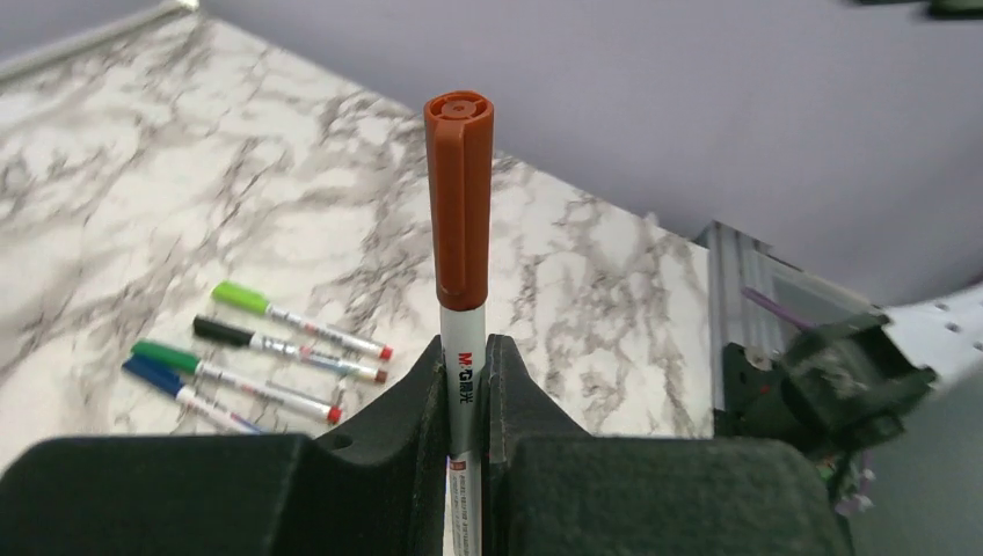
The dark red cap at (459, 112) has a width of 1.1 centimeters.
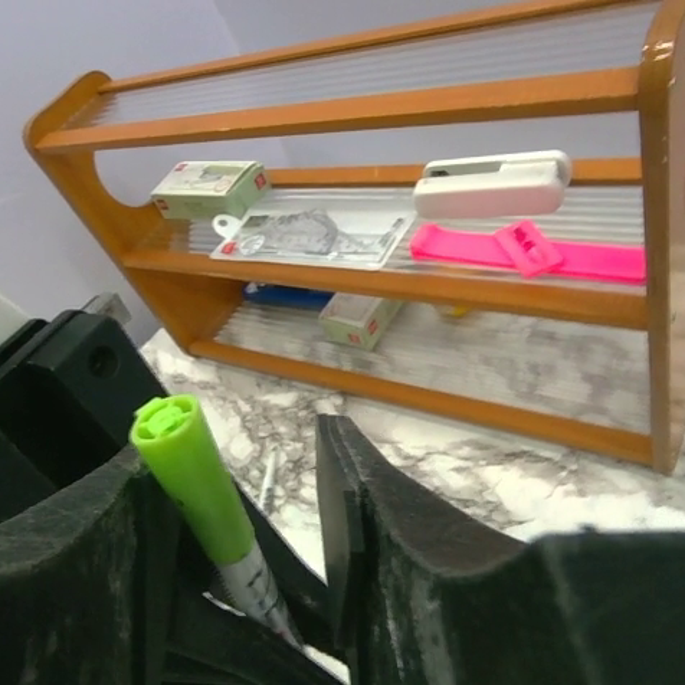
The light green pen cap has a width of 1.1 centimeters.
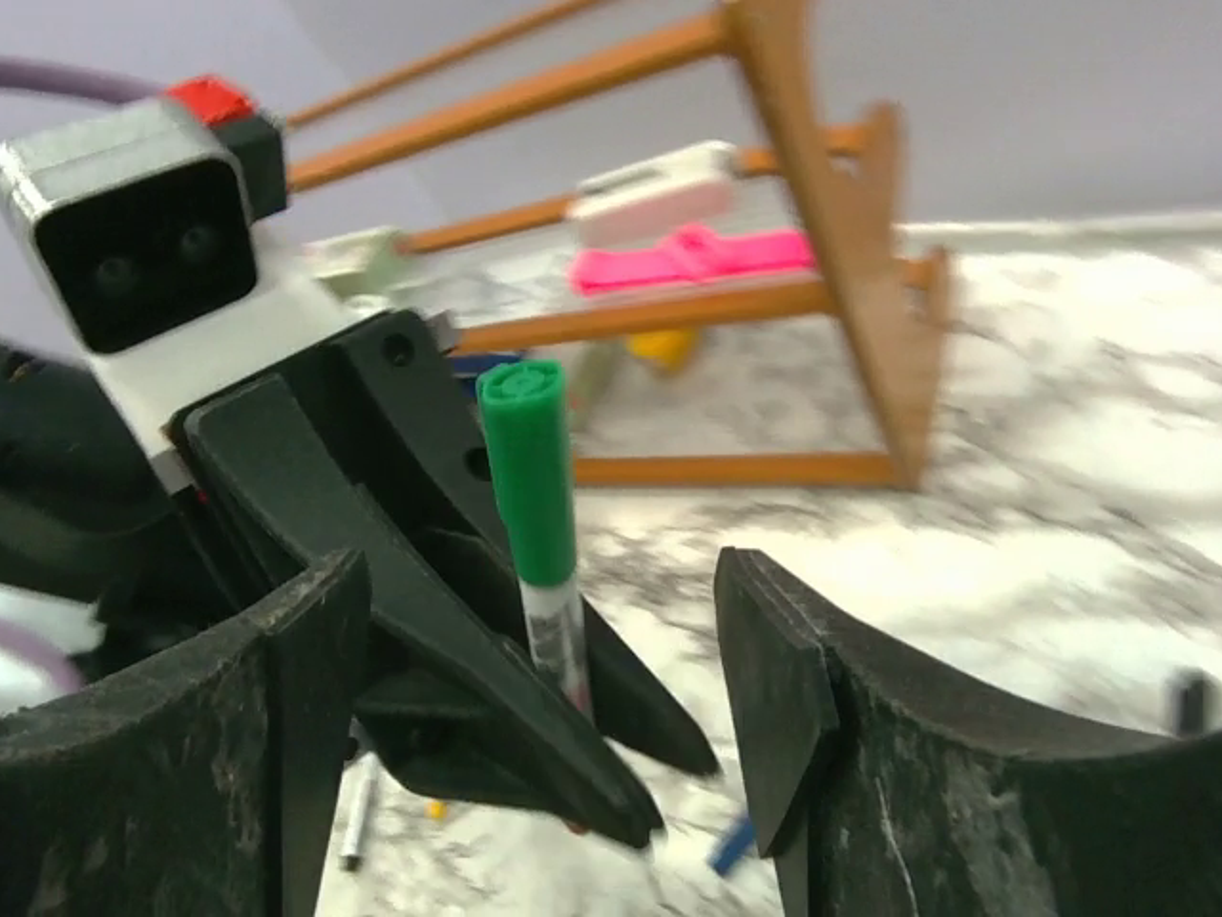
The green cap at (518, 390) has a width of 1.2 centimeters.
